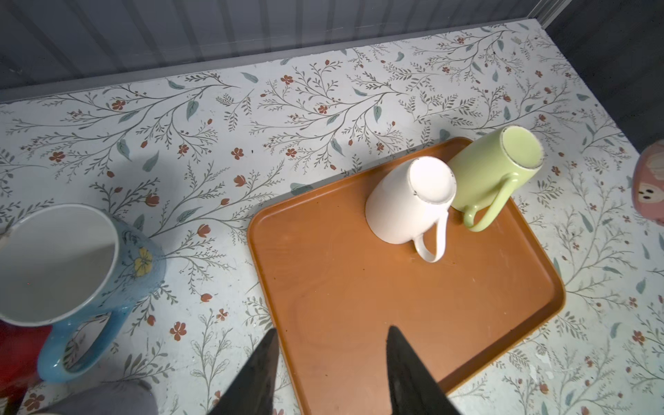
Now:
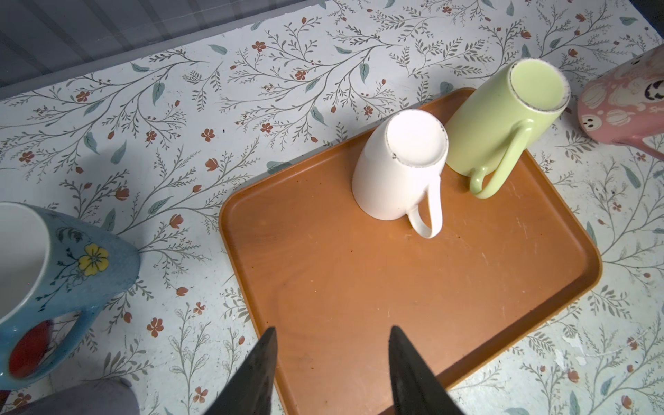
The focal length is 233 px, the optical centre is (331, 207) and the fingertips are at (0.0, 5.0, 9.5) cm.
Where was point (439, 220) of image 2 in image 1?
[442, 248]
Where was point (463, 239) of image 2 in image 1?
[457, 265]
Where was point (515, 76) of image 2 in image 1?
[505, 139]
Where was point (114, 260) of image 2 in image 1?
[153, 263]
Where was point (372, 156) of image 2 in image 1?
[390, 190]
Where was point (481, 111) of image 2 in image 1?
[477, 161]
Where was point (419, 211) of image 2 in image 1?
[424, 239]
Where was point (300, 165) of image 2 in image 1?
[321, 189]
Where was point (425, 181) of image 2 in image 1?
[436, 215]
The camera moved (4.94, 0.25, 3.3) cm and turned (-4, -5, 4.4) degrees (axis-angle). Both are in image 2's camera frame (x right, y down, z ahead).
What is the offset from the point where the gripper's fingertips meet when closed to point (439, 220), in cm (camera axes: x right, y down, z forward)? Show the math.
Same point in image 1: (442, 248)
Lens distortion: small
Without the rotation = (442, 248) rotated by (4, 5, -4.4) degrees = (469, 223)
Disparity in x = 469 - 439 = 30 px
Pixels from centre = 469 - 331 = 138 px
Depth = (focal length * move right - pixels from centre * move ahead) / disparity = (233 * 4.94 - 138 * 3.3) / 30 = (1151.02 - 455.4) / 30 = 695.62 / 30 = 23.2 cm
Right of the camera = (x - centre x) * depth / focal length = (439 - 331) * 23.2 / 233 = 10.8 cm
Down from the camera = (y - centre y) * depth / focal length = (220 - 207) * 23.2 / 233 = 1.3 cm
Offset = (right, down, depth) - fingertips = (10.8, 1.3, 23.2) - (0.0, 5.0, 9.5) = (10.8, -3.7, 13.7) cm
Is that point where the fingertips would close? no
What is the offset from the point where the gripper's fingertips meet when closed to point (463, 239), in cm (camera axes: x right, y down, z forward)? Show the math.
Same point in image 1: (457, 265)
Lens distortion: small
Without the rotation = (457, 265) rotated by (4, 5, -4.4) degrees = (486, 240)
Disparity in x = 486 - 463 = 23 px
Pixels from centre = 486 - 331 = 155 px
Depth = (focal length * move right - pixels from centre * move ahead) / disparity = (233 * 4.94 - 155 * 3.3) / 23 = (1151.02 - 511.5) / 23 = 639.52 / 23 = 27.8 cm
Right of the camera ≈ 15.8 cm
Down from the camera ≈ 3.6 cm
Offset = (right, down, depth) - fingertips = (15.8, 3.6, 27.8) - (0.0, 5.0, 9.5) = (15.8, -1.4, 18.3) cm
Is that point where the fingertips would close? no
